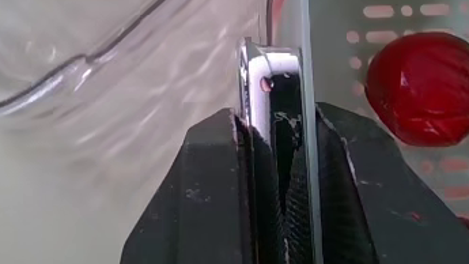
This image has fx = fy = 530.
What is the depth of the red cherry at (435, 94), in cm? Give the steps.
Physical size ~ 3.0 cm
Edge pixels: (391, 43), (468, 131)
Size in the image = sqrt((468 - 391)**2 + (131 - 43)**2) = 117 px
Distance from the camera = focal length * physical size / size in the image = 530 * 3.0 / 117 = 13.6 cm
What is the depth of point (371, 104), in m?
0.143
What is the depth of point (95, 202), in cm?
19.3
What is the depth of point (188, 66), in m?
0.201
